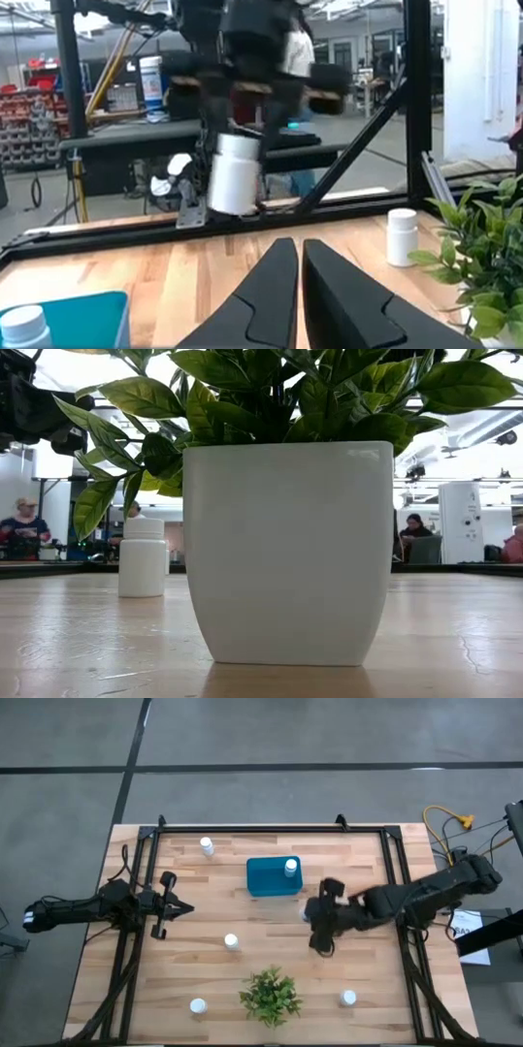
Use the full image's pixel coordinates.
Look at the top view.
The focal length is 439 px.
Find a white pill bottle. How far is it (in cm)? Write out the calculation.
Position in the image: (234, 170)
Endpoints: (229, 215), (238, 135)
Apparent span = sqrt((238 - 229)**2 + (215 - 135)**2) = 81 px
Real span ~ 7.2 cm
Distance from the camera = focal length * real span / apparent span = 439 * 7.2 / 81 = 39.0 cm
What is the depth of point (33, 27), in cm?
405.3
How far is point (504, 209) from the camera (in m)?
0.40
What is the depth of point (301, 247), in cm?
68.9
